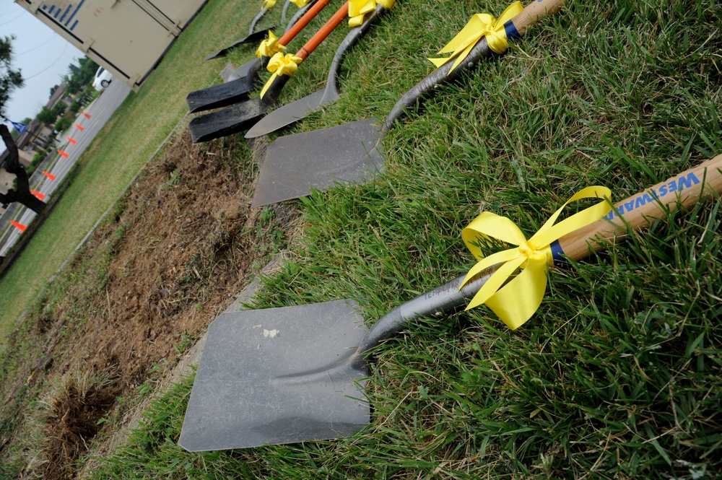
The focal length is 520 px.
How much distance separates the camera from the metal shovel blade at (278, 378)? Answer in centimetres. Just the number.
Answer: 69.9
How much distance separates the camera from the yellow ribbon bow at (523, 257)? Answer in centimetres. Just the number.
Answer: 51.1
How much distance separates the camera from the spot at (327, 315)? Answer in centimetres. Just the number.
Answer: 71.2
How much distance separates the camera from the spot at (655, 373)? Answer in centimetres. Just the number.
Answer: 41.8
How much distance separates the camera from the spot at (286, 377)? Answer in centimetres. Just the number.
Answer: 69.3
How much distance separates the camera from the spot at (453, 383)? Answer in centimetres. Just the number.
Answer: 52.5
